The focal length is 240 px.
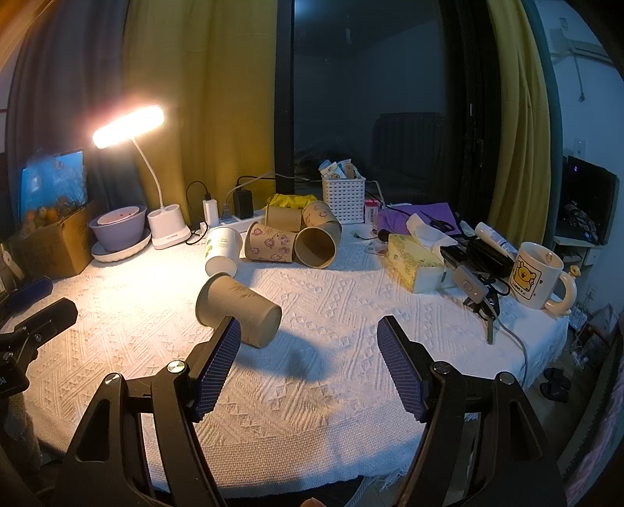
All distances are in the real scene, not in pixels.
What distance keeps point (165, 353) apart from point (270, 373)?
13.4 cm

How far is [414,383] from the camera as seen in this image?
2.72 inches

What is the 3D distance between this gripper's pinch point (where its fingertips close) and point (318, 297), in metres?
0.213

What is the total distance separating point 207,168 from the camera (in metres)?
0.547

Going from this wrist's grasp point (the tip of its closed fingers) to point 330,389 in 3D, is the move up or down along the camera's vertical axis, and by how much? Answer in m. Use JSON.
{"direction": "down", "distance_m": 0.094}

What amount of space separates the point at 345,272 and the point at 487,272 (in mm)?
264

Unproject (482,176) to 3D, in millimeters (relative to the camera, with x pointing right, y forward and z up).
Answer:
(736, 784, 336)

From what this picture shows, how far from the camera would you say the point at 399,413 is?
175 millimetres

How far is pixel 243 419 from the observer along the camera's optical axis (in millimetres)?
176

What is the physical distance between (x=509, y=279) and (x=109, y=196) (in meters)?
0.957

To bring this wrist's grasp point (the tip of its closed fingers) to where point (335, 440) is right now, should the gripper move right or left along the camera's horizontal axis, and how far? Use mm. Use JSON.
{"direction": "right", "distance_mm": 21}

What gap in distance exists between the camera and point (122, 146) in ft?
1.352

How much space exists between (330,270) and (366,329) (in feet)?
0.480

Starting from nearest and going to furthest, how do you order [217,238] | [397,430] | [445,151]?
[397,430] → [217,238] → [445,151]

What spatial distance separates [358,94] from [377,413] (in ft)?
2.775

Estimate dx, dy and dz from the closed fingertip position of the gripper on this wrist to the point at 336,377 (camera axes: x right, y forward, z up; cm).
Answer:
(2.6, 9.1, -8.7)

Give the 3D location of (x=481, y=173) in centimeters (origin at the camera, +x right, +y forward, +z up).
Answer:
(73.0, 78.3, 34.9)

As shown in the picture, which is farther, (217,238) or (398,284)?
(217,238)

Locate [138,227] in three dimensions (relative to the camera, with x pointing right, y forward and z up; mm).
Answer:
(-399, 457, 67)

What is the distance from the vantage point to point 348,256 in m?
0.447

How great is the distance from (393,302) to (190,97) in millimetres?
606

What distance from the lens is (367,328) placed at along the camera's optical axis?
280 millimetres

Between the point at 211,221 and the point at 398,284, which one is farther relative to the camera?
the point at 211,221

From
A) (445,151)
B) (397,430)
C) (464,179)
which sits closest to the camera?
(397,430)

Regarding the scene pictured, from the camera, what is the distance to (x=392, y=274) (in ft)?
1.254

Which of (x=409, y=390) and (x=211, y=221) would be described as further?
(x=211, y=221)

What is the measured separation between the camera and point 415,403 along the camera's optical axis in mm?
66
